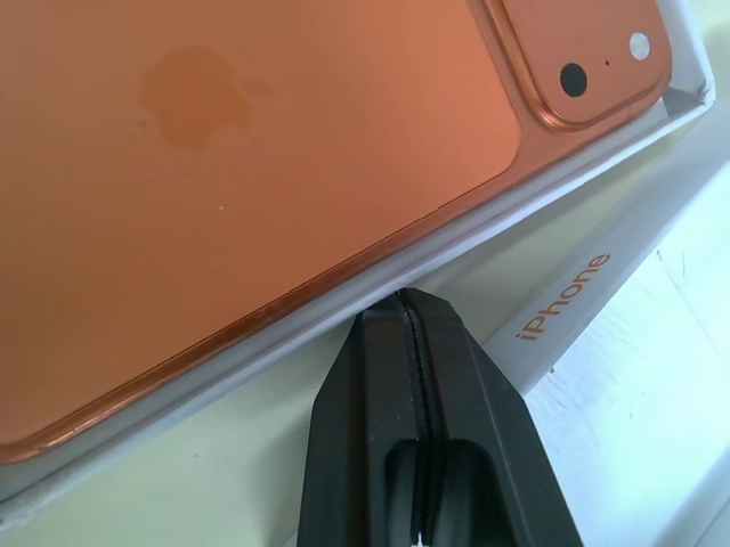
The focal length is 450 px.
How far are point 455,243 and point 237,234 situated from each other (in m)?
0.040

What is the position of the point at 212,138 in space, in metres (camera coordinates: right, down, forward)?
(-0.025, -0.023, 0.077)

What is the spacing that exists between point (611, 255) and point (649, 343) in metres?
0.023

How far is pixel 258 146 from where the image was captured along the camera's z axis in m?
0.078

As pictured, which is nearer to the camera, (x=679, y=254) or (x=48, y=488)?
(x=48, y=488)

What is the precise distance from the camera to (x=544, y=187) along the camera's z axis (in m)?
0.092

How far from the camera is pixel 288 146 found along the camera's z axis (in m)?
0.079

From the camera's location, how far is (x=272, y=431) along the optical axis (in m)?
0.098

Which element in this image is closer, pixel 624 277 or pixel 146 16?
pixel 146 16

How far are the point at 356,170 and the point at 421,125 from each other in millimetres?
15

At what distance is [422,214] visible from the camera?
0.277ft

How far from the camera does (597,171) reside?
9.5cm

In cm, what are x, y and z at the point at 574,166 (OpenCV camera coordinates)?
(4.5, -2.2, 9.4)

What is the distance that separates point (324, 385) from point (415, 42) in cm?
6.3

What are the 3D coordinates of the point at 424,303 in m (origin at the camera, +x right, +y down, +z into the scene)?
(0.012, 0.005, 0.079)

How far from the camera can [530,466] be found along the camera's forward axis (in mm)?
57

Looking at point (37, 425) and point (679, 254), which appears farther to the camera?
point (679, 254)

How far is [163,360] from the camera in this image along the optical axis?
2.94 inches

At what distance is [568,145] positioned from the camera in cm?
9.3

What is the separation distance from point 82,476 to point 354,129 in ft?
0.243

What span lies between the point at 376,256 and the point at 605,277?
5.5 cm
